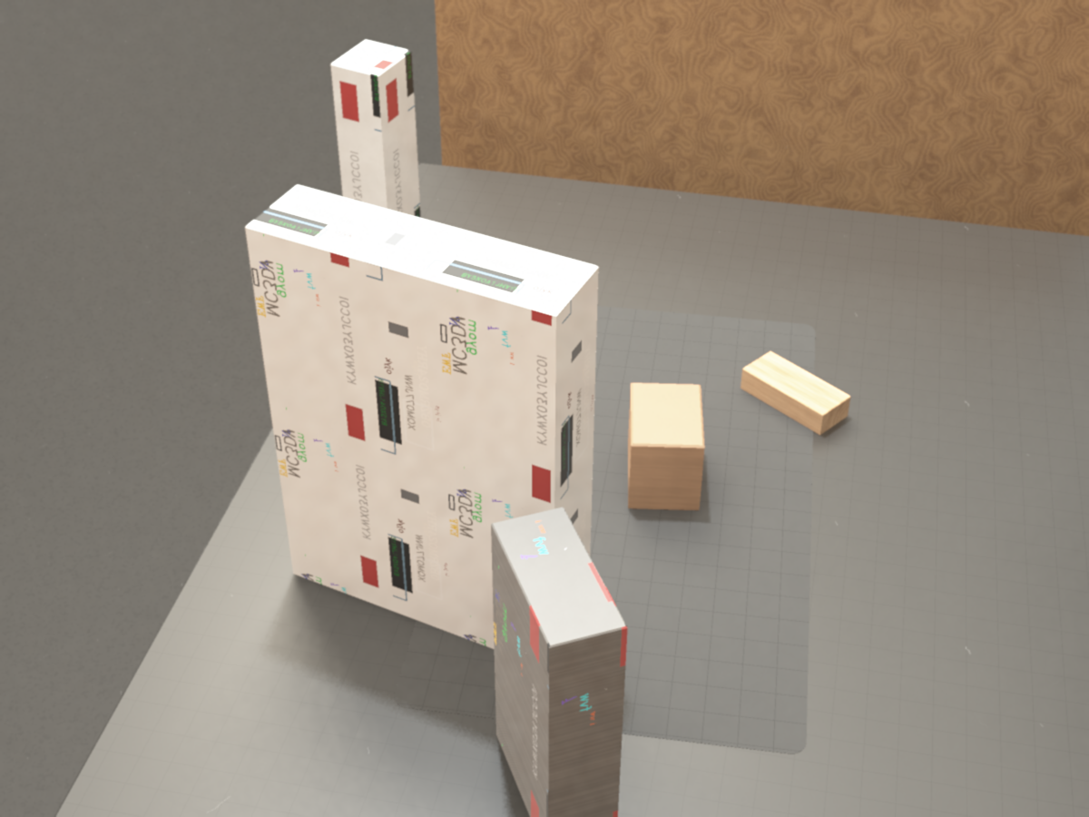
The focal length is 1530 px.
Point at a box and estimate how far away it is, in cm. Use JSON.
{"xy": [419, 398], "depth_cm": 85.2}
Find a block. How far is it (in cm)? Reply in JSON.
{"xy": [665, 447], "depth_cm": 101.6}
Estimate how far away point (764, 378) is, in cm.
113.7
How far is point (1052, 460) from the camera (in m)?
1.09
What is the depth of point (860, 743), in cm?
89.5
